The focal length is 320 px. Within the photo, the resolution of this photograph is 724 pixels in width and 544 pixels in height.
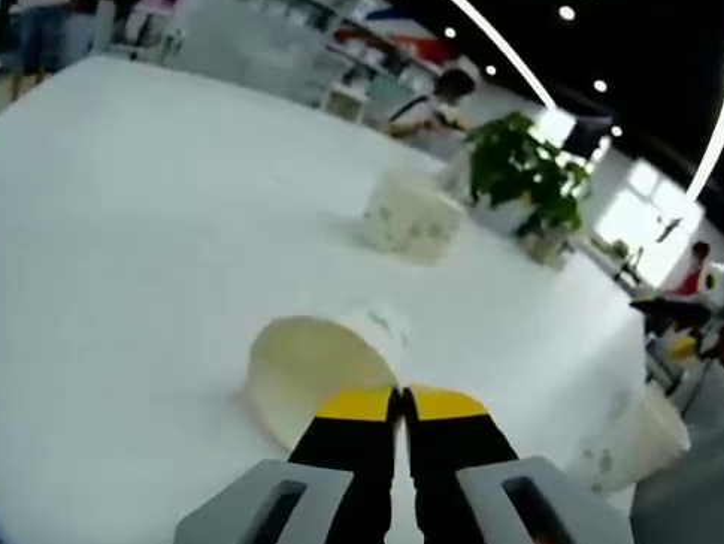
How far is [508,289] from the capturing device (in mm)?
480

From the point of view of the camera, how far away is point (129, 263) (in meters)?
0.182

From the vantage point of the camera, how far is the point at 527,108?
4.979m

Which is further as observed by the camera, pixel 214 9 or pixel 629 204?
pixel 629 204

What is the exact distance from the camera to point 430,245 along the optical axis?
1.259 ft

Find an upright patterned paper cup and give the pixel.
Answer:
(635, 443)

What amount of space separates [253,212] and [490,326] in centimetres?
29.7

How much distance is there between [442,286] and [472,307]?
0.046 metres

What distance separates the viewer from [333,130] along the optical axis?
0.817 meters

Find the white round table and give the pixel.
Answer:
(109, 229)

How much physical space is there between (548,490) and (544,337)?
1.360ft

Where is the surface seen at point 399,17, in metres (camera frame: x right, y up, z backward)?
(0.532, 4.387, -4.178)

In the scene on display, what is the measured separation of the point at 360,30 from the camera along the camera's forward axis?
4051 mm

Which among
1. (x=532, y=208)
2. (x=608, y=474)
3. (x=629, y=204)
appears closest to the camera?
(x=608, y=474)

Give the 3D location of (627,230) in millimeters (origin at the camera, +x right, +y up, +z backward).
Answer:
(4303, 594, -3808)

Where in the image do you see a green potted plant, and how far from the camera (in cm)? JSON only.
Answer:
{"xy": [529, 169], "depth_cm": 63.6}

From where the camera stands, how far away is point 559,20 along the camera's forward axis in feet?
7.706

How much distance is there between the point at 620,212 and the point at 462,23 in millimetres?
4456

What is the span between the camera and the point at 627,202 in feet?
12.436

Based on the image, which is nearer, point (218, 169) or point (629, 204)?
point (218, 169)
